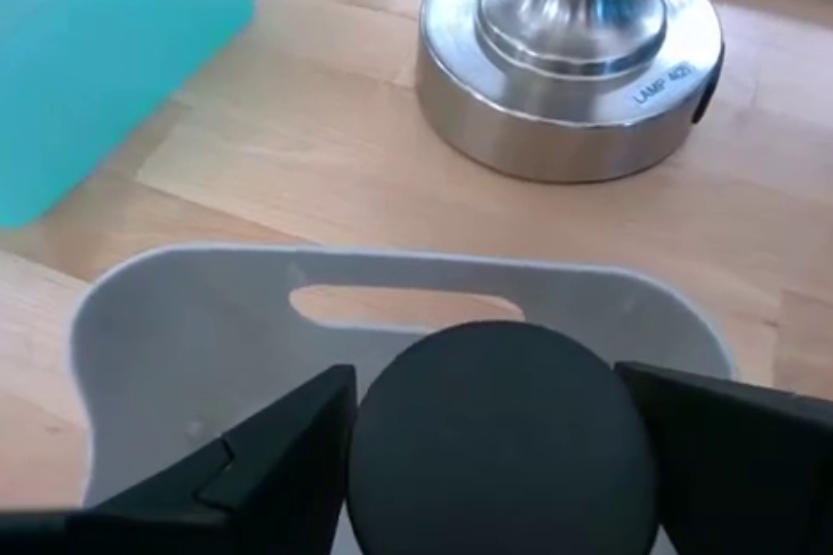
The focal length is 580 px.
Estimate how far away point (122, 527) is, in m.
0.04
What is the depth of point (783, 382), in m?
0.20
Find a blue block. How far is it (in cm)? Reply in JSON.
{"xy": [29, 61], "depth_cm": 19.5}
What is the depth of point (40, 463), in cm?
18.6
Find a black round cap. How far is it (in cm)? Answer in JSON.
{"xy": [503, 472], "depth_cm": 7.8}
